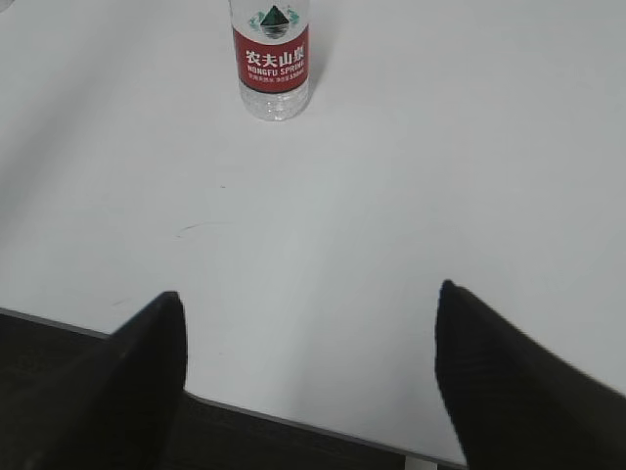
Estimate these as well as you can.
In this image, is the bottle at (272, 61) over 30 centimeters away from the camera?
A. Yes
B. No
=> A
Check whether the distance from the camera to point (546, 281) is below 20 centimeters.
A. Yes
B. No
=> B
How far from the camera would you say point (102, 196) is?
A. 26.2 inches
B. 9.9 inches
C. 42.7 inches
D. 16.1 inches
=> D
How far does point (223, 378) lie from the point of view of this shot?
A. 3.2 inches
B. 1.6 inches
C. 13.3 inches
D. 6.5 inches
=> C
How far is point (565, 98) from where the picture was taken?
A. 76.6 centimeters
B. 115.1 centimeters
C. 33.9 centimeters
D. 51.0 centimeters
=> D
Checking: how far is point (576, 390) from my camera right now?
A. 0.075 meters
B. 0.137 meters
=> A
